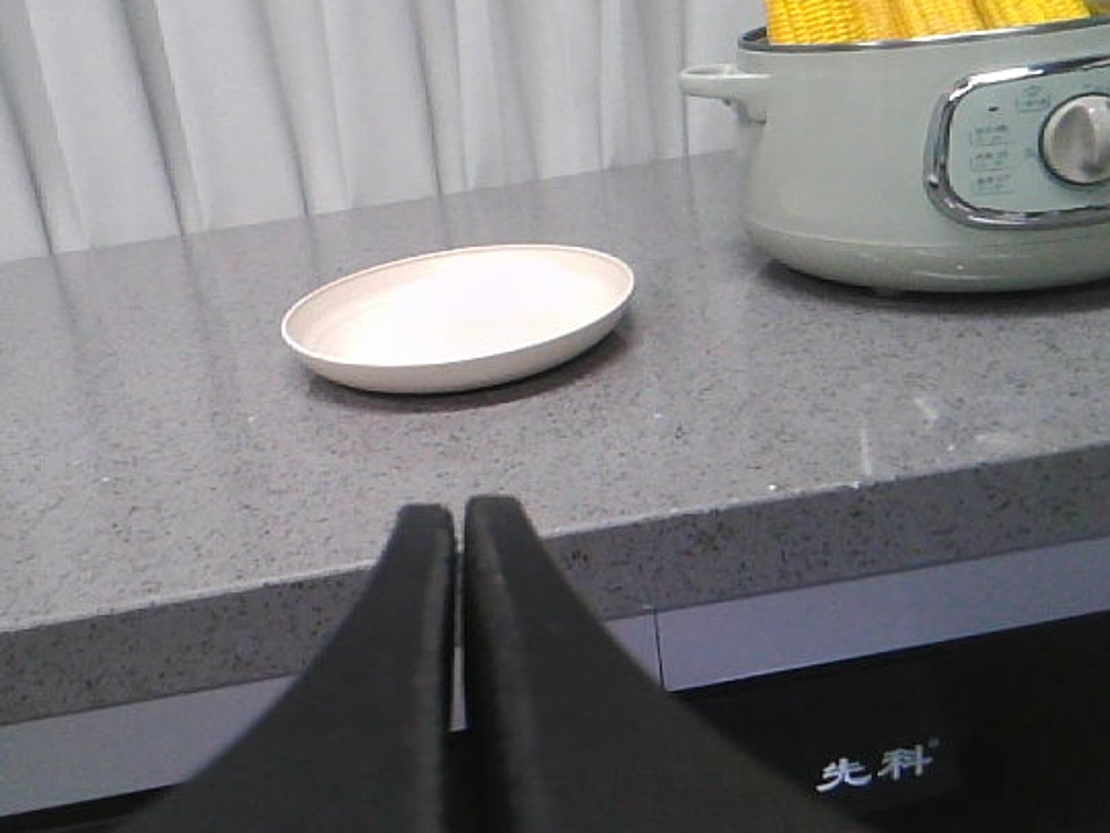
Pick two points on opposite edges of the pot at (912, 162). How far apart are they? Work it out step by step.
Real size ≈ 12.1 cm
Edge pixels: (907, 41), (918, 288)
Size in pixels = √((918 − 907)² + (288 − 41)²) = 247 px
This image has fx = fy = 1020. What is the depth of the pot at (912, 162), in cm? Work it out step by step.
Distance = focal length × real size ÷ size in pixels = 1020 × 12.1 ÷ 247 = 50.0 cm
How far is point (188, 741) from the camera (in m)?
0.401
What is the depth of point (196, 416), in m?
0.539
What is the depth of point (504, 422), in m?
0.474
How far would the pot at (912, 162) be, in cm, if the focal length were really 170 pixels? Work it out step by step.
Distance = focal length × real size ÷ size in pixels = 170 × 12.1 ÷ 247 = 8.3 cm
